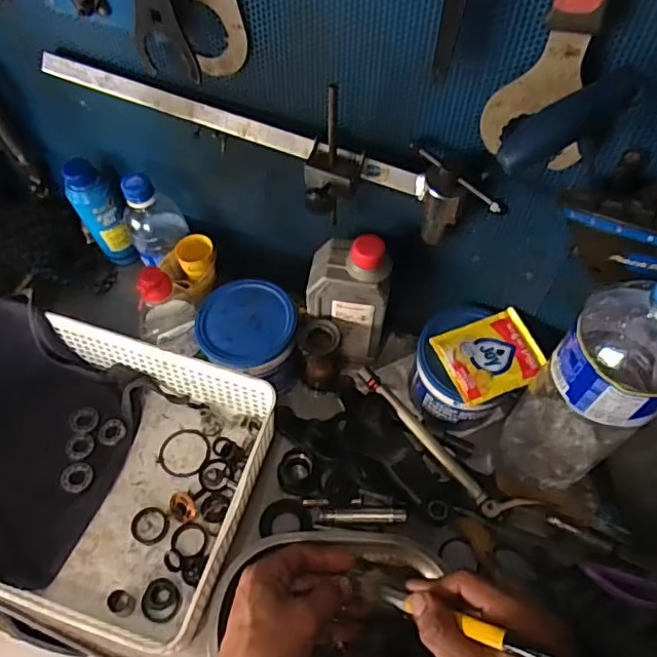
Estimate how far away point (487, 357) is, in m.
0.570
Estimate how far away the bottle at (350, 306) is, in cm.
60.0
